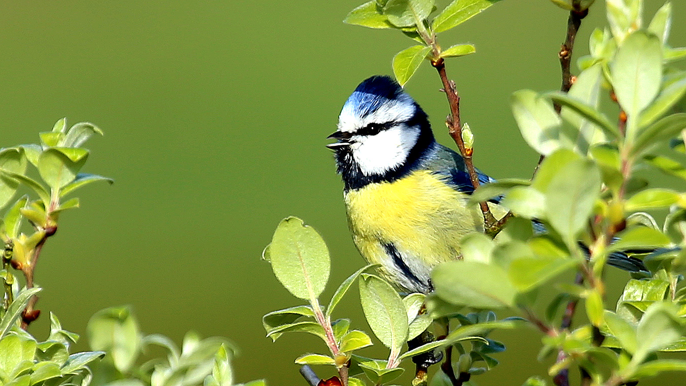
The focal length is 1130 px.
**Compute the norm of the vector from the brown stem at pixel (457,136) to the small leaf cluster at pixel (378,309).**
The estimated distance from the small leaf cluster at pixel (378,309) to the brown stem at pixel (457,136) is 3.3 inches.

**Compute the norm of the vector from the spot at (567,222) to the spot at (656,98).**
The estimated distance from the spot at (656,98) to the spot at (567,222) is 1.7 inches.

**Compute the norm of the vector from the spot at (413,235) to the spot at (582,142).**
The estimated distance from the spot at (582,142) to the spot at (413,235) is 10.5 inches.

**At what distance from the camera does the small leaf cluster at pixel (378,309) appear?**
The small leaf cluster at pixel (378,309) is at a depth of 14.1 inches.

